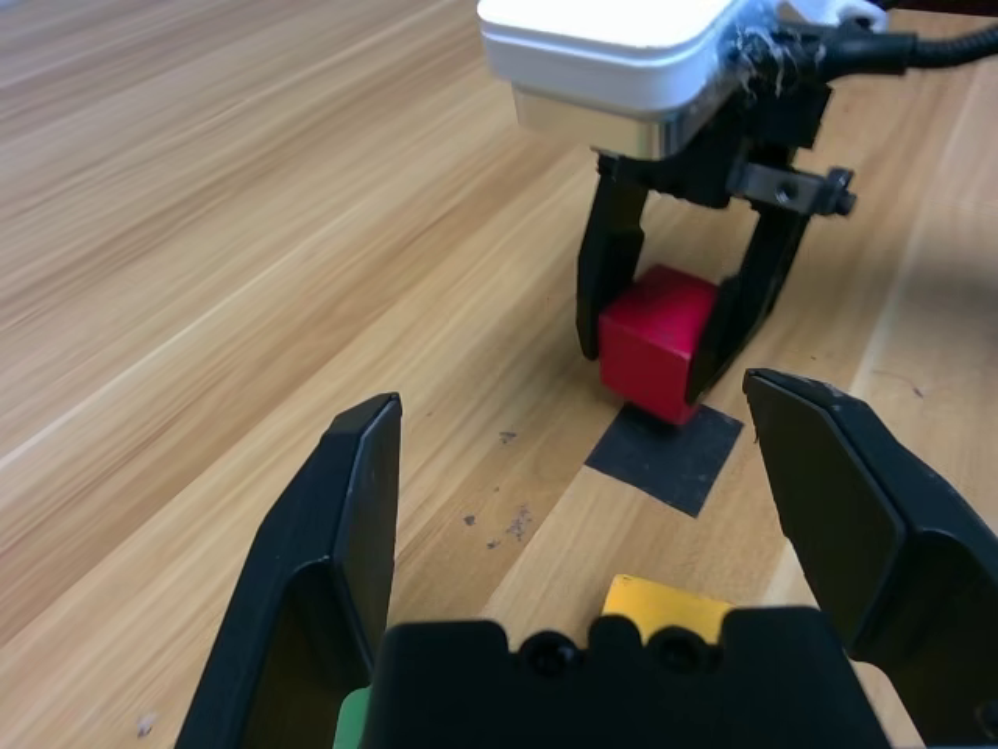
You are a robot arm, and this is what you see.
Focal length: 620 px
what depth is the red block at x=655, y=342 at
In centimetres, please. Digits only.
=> 22.7
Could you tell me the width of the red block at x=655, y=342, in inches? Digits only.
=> 1.5
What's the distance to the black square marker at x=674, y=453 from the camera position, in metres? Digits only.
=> 0.257
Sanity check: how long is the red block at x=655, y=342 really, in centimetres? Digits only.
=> 5.7
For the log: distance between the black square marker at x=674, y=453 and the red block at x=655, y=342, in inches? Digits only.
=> 2.2
